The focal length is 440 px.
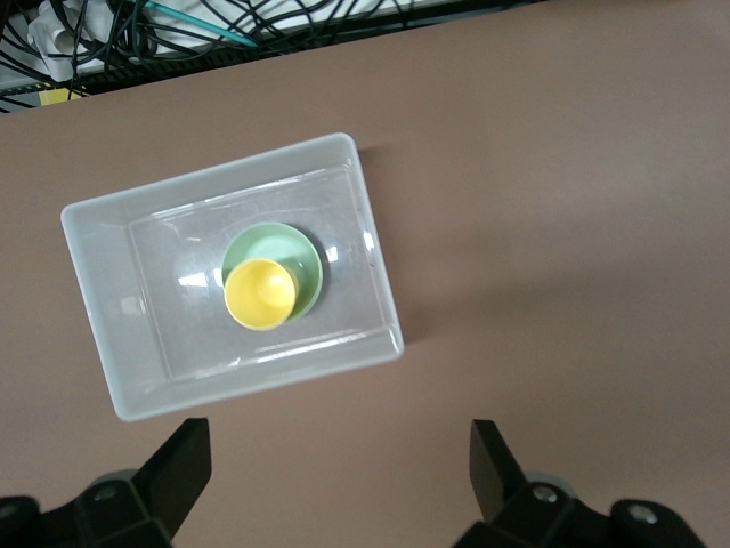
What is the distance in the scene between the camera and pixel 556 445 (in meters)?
0.564

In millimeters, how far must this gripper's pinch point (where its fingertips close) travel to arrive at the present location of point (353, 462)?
445

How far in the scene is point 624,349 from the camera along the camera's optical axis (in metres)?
0.555

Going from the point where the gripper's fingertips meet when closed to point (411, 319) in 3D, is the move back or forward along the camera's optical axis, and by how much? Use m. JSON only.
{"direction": "forward", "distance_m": 0.396}

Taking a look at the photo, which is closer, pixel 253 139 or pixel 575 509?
pixel 575 509

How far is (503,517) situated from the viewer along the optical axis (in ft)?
0.310

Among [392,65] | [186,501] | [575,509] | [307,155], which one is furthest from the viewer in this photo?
[392,65]

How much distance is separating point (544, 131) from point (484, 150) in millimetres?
77

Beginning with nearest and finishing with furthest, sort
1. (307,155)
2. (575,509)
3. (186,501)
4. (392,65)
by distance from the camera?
(575,509), (186,501), (307,155), (392,65)

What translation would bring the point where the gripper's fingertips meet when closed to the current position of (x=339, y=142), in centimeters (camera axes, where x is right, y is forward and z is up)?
(-2.1, 30.2, 20.7)

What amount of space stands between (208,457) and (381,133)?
0.471 metres

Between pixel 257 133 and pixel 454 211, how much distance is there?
26.5 centimetres

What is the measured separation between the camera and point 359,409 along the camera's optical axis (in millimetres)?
569

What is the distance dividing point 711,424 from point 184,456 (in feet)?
2.177

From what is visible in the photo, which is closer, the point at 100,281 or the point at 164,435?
the point at 100,281

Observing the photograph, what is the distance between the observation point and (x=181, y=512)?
0.129 metres

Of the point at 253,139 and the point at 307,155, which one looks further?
the point at 253,139

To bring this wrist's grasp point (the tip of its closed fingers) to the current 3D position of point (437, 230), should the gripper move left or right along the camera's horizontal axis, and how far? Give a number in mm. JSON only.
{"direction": "right", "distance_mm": 96}

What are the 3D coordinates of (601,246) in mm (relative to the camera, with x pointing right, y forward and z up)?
(291, 548, 41)

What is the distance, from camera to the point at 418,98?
1.784ft

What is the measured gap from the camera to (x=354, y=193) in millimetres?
552

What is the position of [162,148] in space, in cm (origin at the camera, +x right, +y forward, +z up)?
(-26.0, 55.5, 16.4)

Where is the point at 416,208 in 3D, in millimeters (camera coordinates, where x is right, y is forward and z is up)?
(60, 552, 88)

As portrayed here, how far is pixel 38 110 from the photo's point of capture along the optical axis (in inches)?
21.91

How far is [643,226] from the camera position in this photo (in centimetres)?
54.5

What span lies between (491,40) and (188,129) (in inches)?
15.38

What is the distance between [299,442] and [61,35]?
0.597m
